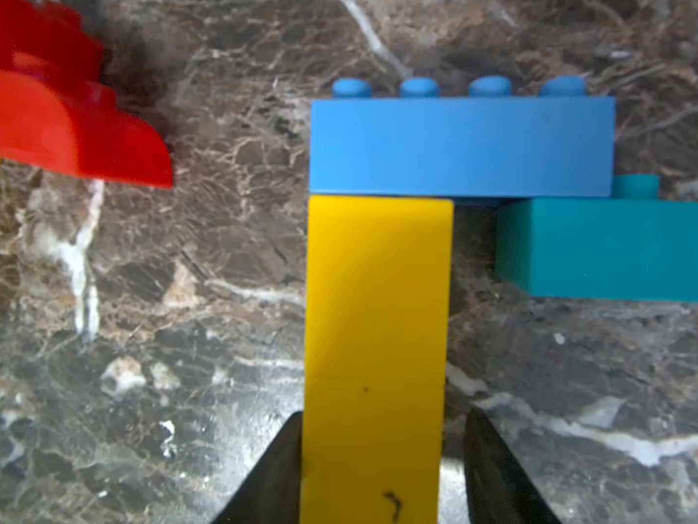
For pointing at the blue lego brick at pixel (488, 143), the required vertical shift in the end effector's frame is up.
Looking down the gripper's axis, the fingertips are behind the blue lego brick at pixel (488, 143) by 0.9 centimetres.
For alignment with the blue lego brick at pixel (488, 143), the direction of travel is right.
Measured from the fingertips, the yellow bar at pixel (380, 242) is 5.4 centimetres away.
